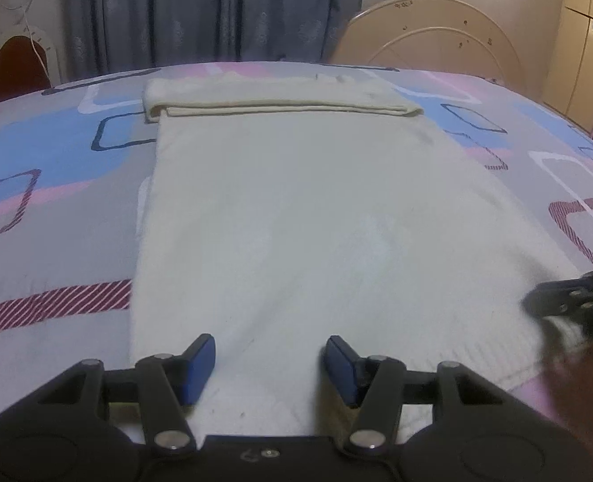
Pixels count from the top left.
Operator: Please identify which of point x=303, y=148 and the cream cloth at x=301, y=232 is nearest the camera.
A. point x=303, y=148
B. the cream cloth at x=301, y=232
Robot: B.
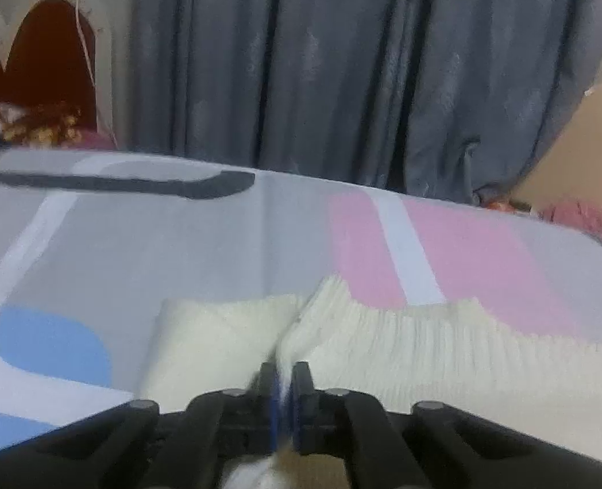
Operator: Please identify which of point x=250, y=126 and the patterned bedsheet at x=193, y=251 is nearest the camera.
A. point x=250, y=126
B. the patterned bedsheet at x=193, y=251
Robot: B.
